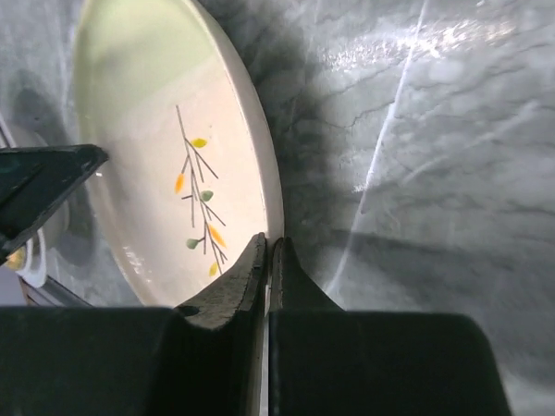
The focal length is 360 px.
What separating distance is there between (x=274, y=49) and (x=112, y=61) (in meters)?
0.129

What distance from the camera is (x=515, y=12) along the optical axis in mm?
94

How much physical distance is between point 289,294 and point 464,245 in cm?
6.8

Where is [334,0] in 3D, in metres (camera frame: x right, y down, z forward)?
(0.020, -0.074, 0.127)

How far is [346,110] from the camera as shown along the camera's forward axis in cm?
13.5

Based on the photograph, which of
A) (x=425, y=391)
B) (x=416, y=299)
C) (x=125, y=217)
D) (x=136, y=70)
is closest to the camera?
(x=425, y=391)

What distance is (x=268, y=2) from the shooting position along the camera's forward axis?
14.5cm

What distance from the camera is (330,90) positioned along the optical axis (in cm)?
13.7

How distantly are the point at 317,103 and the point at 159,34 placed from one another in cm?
10.2

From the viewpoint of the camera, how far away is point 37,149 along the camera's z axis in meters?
0.233

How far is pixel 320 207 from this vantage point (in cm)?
15.6

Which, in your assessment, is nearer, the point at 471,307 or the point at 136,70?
the point at 471,307

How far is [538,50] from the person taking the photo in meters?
0.093

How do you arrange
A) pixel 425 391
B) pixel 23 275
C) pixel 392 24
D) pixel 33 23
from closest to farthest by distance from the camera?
pixel 425 391 < pixel 392 24 < pixel 33 23 < pixel 23 275

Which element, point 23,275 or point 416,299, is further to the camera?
point 23,275

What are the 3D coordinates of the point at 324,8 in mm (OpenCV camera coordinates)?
(17, -73, 130)

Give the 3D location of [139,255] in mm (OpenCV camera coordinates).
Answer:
(-102, 35, 271)

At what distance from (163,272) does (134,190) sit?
0.199 feet

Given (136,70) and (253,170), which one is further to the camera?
(136,70)

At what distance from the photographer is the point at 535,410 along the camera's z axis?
0.391ft

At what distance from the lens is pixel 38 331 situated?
3.4 cm

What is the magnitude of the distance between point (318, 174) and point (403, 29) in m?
0.062
